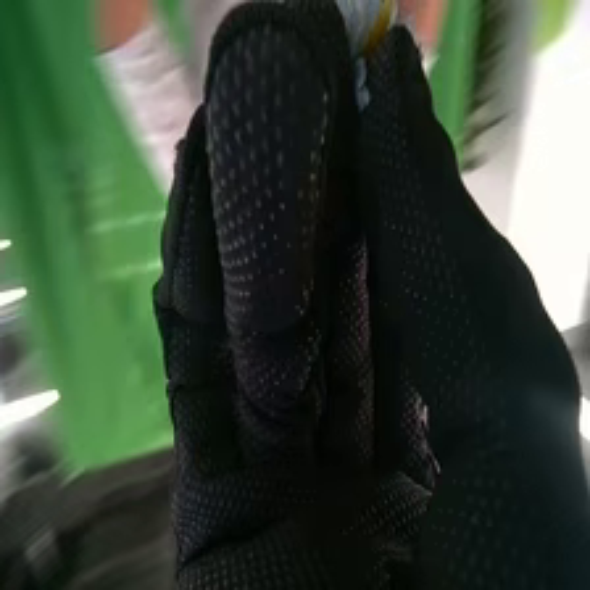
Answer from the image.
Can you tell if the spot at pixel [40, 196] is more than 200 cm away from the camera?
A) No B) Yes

A

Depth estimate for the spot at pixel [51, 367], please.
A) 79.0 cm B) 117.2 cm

B

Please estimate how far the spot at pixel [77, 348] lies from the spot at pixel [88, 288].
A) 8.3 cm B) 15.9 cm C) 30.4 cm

B

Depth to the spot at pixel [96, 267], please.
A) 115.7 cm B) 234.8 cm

A

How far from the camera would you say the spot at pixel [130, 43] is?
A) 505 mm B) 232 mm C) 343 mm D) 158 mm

A

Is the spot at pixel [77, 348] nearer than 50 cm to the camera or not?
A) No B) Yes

A

